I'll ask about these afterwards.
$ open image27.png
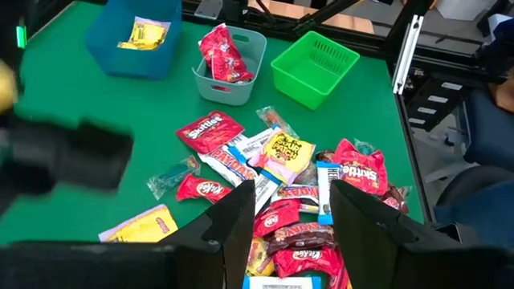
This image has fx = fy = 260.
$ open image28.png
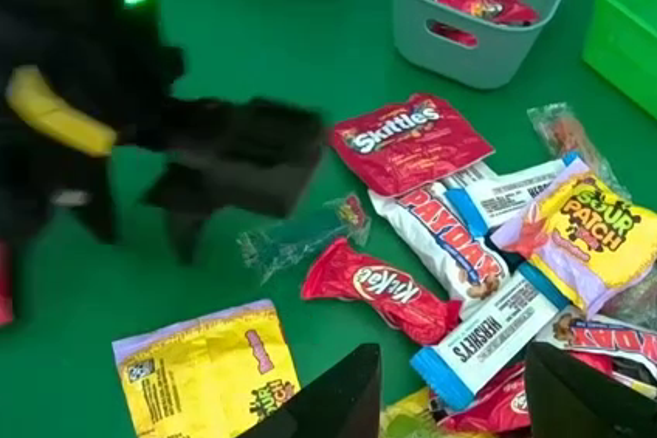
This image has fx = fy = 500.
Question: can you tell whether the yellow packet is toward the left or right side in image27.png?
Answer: left

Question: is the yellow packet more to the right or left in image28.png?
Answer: left

